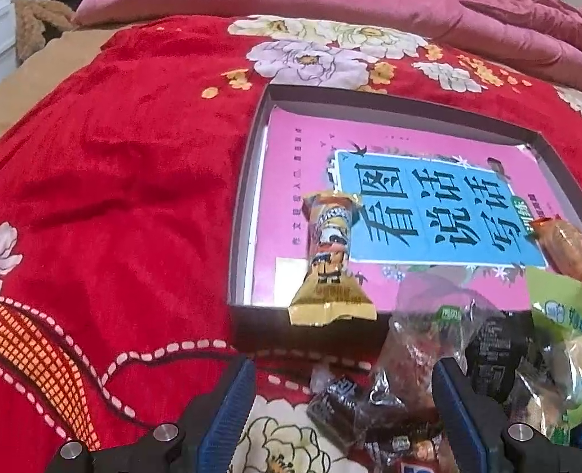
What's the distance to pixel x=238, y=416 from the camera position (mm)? 96 millimetres
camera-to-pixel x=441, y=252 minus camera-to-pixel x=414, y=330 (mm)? 88 millimetres
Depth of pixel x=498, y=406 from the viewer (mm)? 73 millimetres
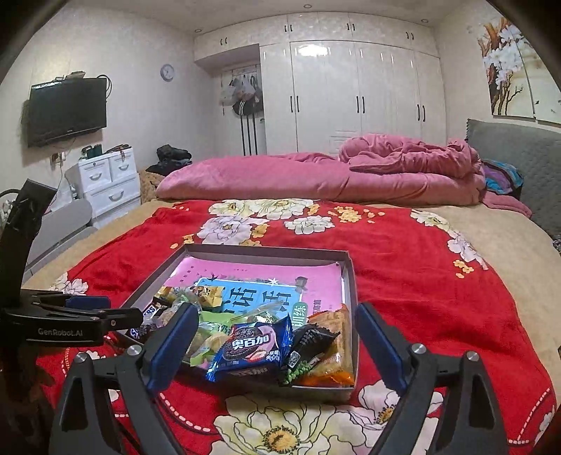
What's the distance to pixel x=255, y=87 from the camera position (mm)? 2636 millimetres
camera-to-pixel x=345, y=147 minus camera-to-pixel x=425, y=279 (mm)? 656 millimetres
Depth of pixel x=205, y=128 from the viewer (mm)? 2747 millimetres
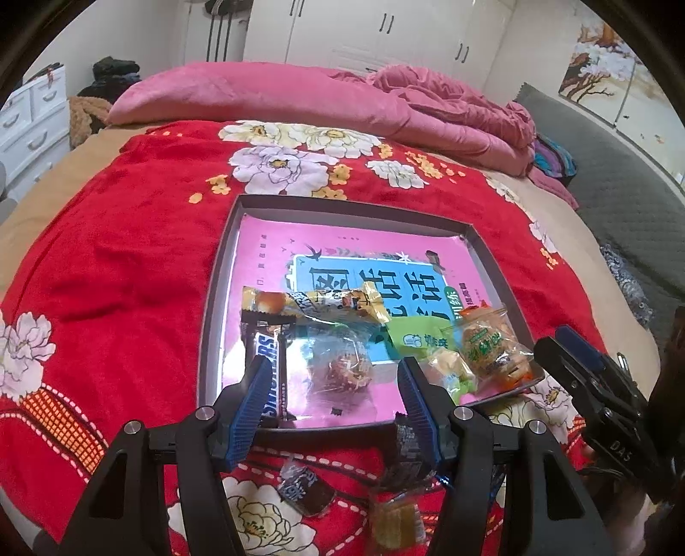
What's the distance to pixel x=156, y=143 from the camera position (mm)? 322 millimetres
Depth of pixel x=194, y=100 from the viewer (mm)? 405 millimetres
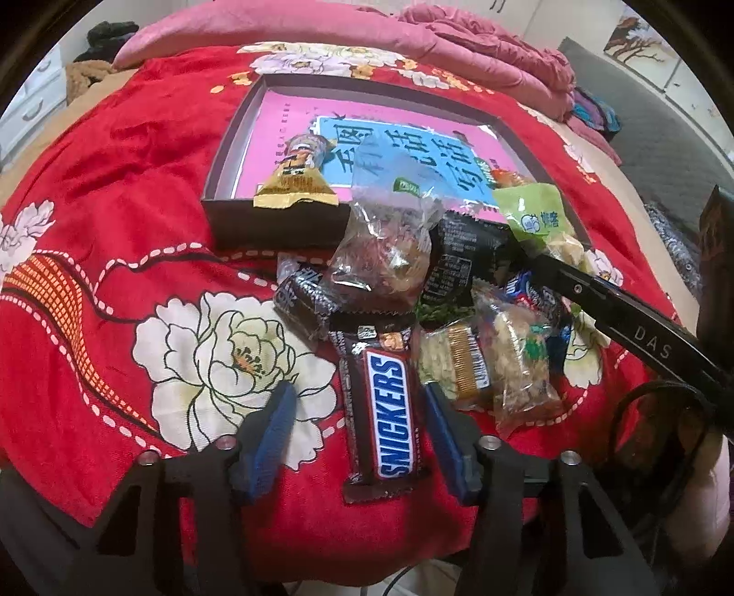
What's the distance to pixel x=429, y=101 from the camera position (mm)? 265 millimetres
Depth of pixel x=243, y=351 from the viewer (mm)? 120 millimetres
